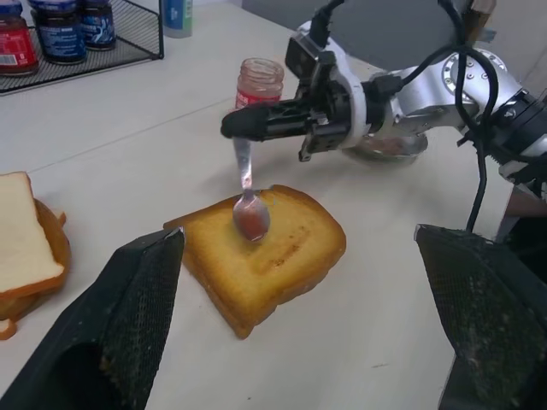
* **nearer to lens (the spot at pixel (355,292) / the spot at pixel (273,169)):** The spot at pixel (355,292)
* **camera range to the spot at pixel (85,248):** 26.5 centimetres
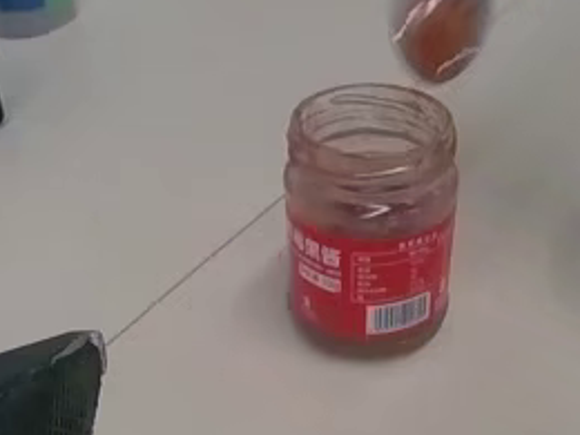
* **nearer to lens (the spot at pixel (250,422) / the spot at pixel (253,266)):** The spot at pixel (250,422)
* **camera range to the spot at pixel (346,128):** 27.2 centimetres
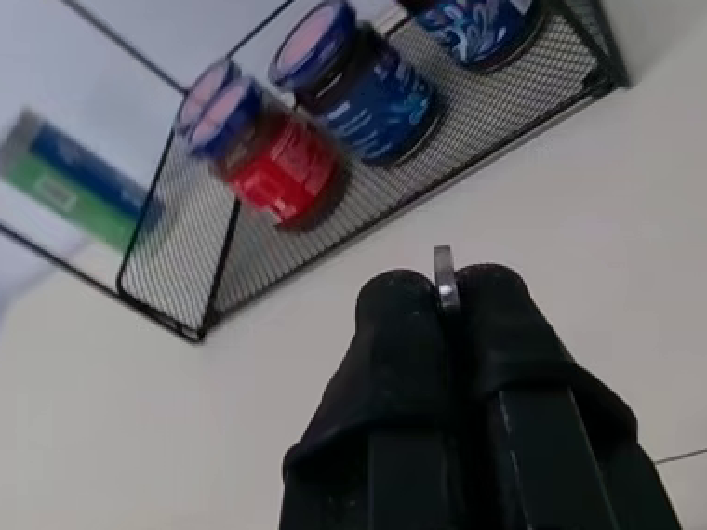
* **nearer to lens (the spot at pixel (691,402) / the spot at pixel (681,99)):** The spot at pixel (691,402)
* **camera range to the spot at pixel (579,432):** 6.3 centimetres
